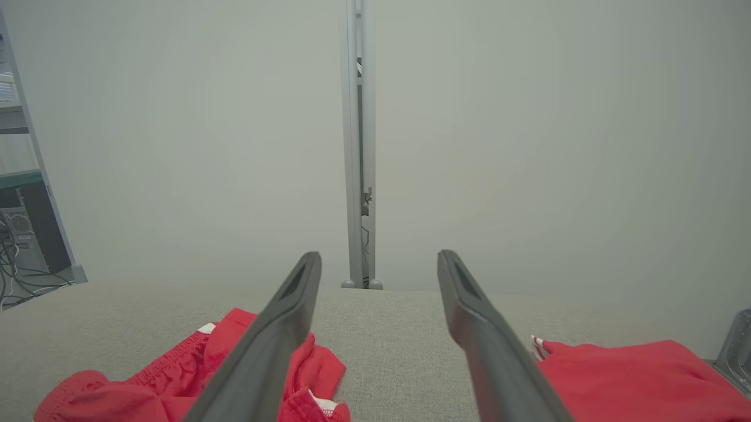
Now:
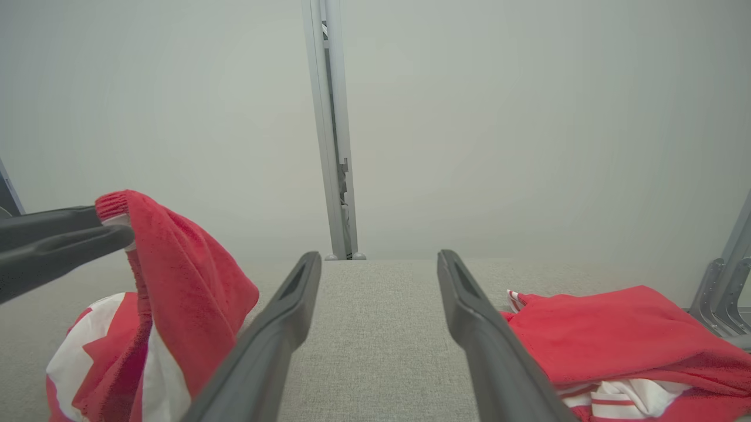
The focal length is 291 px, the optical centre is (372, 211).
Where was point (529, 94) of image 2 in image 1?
[554, 133]
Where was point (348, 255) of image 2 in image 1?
[365, 282]
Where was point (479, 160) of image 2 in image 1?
[502, 195]
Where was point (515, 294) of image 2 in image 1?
[539, 341]
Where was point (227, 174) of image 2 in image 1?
[254, 194]
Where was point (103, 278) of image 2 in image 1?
[131, 290]
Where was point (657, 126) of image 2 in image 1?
[685, 171]
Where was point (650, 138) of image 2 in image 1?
[678, 181]
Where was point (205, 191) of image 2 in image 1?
[231, 209]
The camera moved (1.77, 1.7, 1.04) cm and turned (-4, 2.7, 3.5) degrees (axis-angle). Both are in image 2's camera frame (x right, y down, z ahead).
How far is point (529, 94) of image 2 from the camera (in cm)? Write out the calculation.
Same point in image 1: (554, 133)
Lens distortion: small
Corrected for the turn = (554, 133) rotated by (4, -2.7, -3.5) degrees = (534, 103)
Shift in y = 103 - 94 = 9 px, too small to triangulate
Estimated depth ≈ 63.6 cm
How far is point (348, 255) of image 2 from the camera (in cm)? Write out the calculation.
Same point in image 1: (365, 282)
Lens distortion: small
Corrected for the turn = (365, 282) rotated by (4, -2.7, -3.5) degrees = (355, 262)
Shift in x = 355 - 348 = 7 px, too small to triangulate
Estimated depth ≈ 83.3 cm
